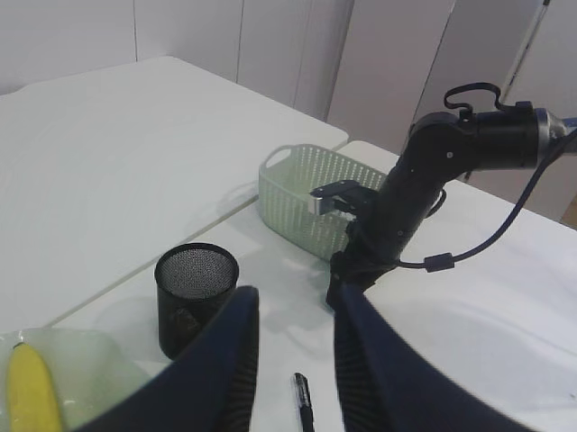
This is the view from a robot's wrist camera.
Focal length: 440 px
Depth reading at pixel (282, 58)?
1.74 m.
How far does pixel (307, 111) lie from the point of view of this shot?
2.11 m.
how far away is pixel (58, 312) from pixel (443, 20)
1.75 m.
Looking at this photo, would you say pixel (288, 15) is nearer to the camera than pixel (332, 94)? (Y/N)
Y.
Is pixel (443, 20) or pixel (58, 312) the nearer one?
Pixel (58, 312).
